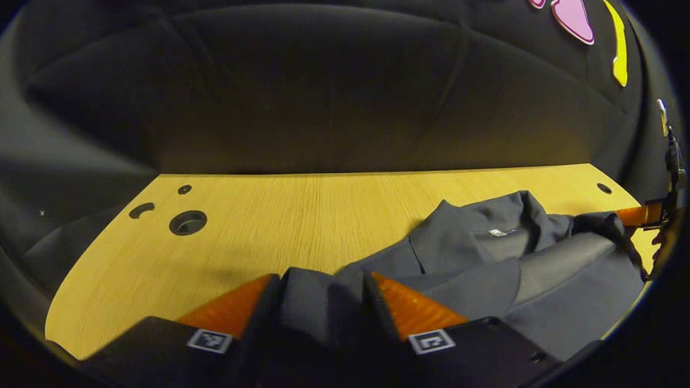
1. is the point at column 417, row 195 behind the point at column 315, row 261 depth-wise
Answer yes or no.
Yes.
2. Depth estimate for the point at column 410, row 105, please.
About 276 millimetres.
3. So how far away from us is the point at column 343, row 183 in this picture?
I'd say 352 millimetres.
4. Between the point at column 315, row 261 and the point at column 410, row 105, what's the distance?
It's about 232 millimetres.
